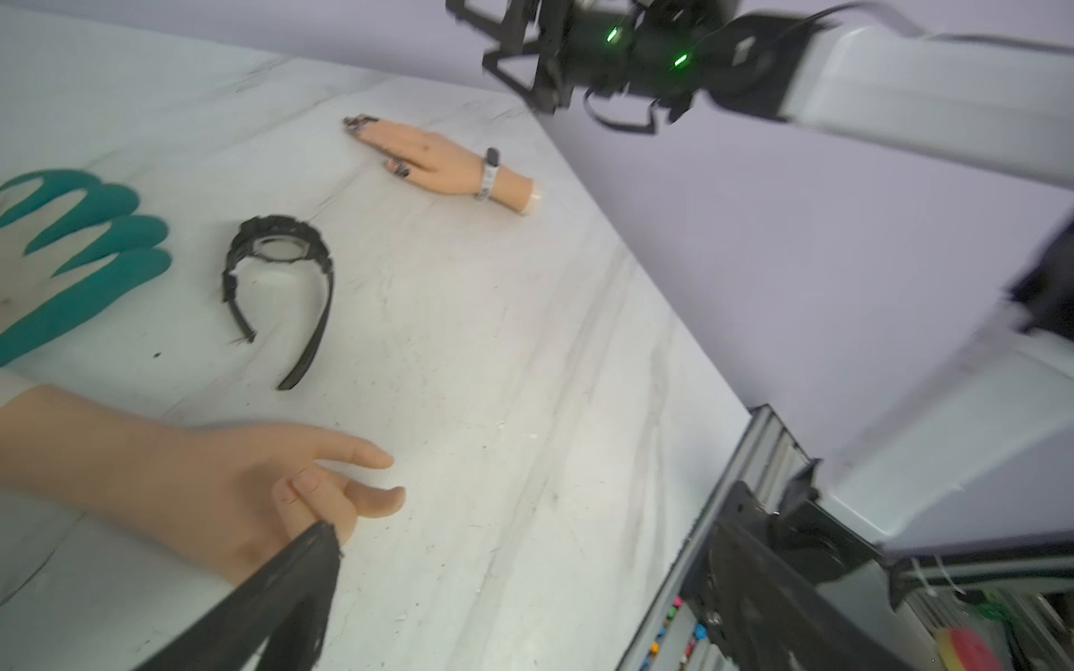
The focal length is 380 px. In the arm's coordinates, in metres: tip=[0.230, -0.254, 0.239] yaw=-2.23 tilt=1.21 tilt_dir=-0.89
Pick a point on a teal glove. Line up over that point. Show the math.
Teal glove: pixel (109, 250)
Where the gripper would land: (354, 613)
Error right in the picture ≈ -0.212 m
Error up in the picture ≈ 0.179 m
Picture right, in the arm's axes = (cos(yaw), sin(yaw)) = (cos(-2.23), sin(-2.23)) = (-0.612, -0.790)
Picture up, in the arm's axes = (-sin(yaw), cos(yaw)) = (0.790, -0.612)
Move = error right * picture right + error up * picture up = -0.212 * (-0.612, -0.790) + 0.179 * (0.790, -0.612) = (0.271, 0.058) m
New position = tip + move = (0.230, -0.254) + (0.271, 0.058) = (0.501, -0.196) m
Distance to move = sqrt(0.271^2 + 0.058^2) = 0.277 m
Lined up to begin with (within 0.02 m)? 0.277 >= 0.02, so no
